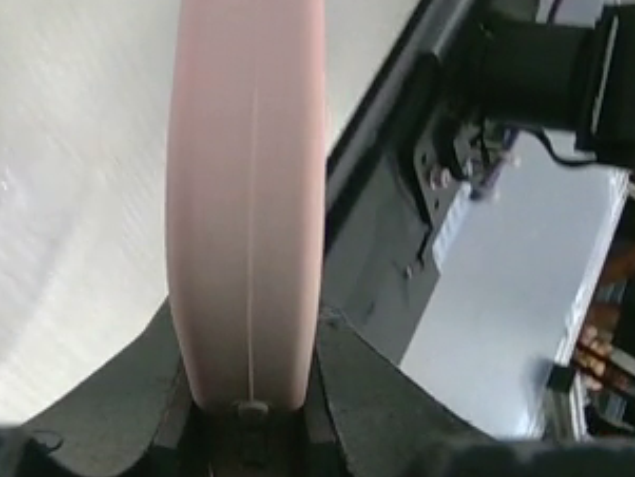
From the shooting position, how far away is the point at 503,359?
71.2 centimetres

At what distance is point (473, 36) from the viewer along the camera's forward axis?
0.47 m

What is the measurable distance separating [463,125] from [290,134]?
16.33 inches

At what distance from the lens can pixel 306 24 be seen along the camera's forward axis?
0.240 ft

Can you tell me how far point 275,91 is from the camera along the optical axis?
0.07 m

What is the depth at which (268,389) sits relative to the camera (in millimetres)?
82

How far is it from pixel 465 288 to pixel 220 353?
0.51 m

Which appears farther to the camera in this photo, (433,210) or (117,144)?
(433,210)

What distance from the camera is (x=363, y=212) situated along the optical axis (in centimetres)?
41.6

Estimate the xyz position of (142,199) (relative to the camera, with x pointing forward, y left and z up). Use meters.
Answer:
(0.273, 0.059, 0.013)

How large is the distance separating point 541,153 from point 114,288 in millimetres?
475

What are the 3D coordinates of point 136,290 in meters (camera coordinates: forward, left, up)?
(0.281, 0.062, -0.017)

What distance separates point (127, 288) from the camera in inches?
10.92

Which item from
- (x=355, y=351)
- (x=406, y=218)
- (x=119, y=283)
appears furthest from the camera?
(x=406, y=218)

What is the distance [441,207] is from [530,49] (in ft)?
0.34

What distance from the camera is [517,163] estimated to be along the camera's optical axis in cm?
61.4

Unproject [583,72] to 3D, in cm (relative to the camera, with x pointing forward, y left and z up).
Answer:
(44.1, -14.0, 8.8)

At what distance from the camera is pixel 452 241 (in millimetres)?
532

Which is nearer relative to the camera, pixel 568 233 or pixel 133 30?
pixel 133 30

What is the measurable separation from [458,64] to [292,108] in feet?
1.34

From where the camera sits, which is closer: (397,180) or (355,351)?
(355,351)

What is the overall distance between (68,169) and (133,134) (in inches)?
1.12

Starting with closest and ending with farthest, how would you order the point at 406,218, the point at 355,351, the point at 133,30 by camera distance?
the point at 355,351
the point at 133,30
the point at 406,218
